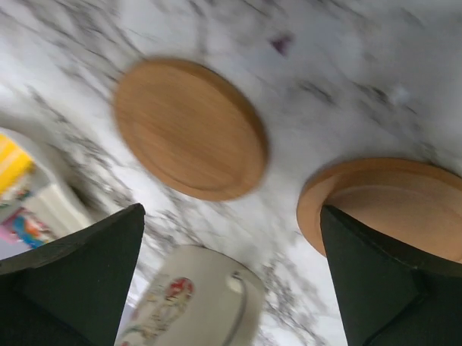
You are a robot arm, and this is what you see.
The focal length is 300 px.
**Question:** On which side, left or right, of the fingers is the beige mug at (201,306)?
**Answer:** Should be left.

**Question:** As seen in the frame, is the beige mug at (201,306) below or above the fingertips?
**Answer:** The beige mug at (201,306) appears below the fingertips in the frame.

